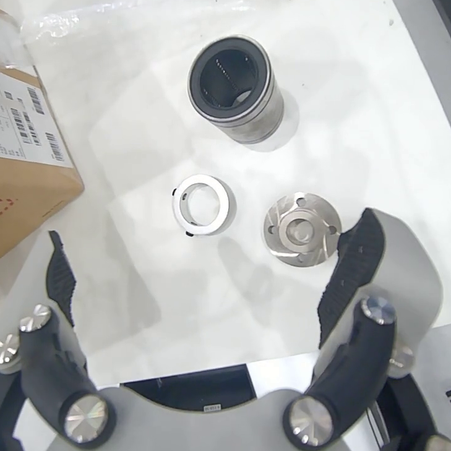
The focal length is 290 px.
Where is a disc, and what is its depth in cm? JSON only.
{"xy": [301, 226], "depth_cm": 22.6}
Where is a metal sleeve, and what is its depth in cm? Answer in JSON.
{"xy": [236, 90], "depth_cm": 22.7}
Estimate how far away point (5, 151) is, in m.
0.236
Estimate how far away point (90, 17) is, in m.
0.292
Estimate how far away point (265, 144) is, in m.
0.234
